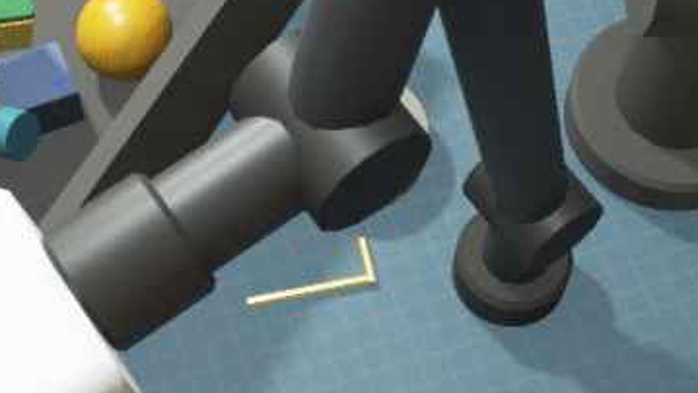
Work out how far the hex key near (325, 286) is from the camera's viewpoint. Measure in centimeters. 92.2cm
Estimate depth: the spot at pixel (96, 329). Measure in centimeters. 53.8cm
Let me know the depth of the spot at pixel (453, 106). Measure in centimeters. 99.2cm
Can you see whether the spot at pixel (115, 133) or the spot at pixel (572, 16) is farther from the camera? the spot at pixel (572, 16)
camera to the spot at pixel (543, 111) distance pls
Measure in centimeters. 67.0cm
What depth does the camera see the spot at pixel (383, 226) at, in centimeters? 94.9cm
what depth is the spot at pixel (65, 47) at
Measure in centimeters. 99.9cm
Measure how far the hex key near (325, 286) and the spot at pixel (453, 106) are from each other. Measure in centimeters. 16.2cm
